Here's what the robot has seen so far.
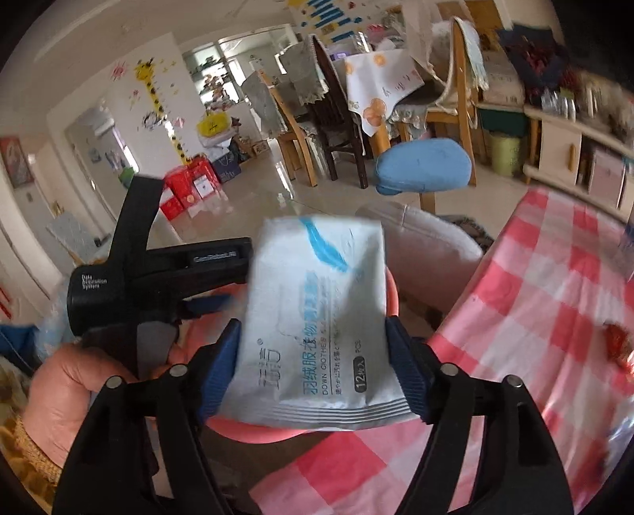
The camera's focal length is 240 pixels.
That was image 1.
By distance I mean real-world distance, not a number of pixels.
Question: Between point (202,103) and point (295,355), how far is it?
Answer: 3.365 m

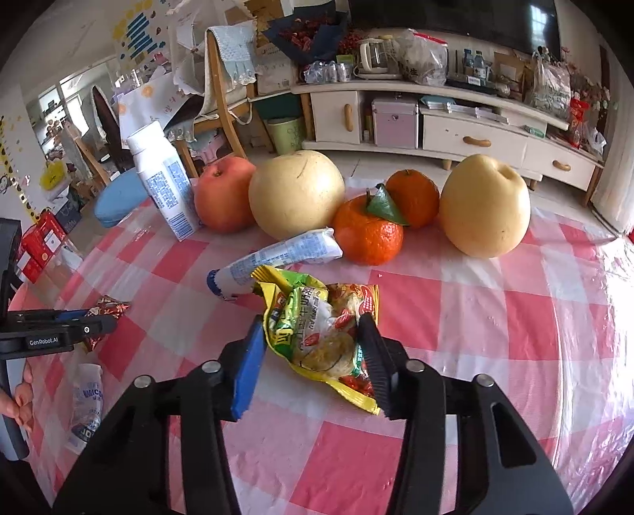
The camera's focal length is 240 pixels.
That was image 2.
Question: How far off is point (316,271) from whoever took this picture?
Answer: 0.188 m

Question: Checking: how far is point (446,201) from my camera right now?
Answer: 0.162 m

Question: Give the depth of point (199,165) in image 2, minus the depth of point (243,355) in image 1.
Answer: 1.398 m

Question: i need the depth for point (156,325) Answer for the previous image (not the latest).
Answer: 0.111 m

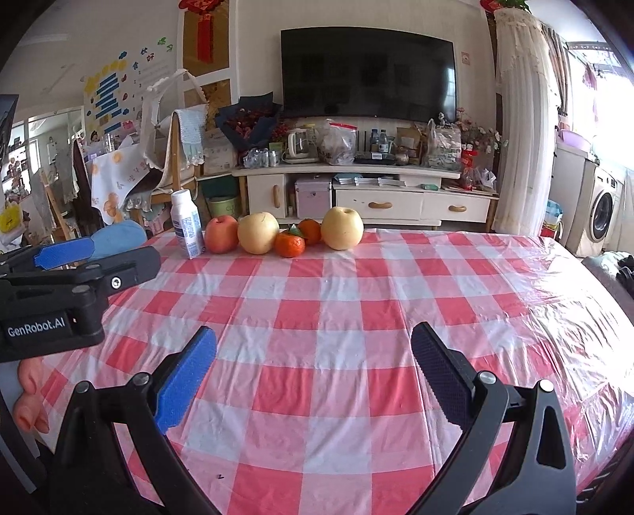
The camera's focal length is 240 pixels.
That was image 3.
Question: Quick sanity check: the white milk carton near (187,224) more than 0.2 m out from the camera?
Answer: yes

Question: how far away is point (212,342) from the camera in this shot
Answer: 0.105 m

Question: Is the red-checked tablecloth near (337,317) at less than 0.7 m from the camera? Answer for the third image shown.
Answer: yes

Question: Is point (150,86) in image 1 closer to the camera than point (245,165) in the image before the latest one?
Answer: no

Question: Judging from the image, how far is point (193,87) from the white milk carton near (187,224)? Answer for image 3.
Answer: 1.668 m

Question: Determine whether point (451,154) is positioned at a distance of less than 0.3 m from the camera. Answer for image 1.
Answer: no

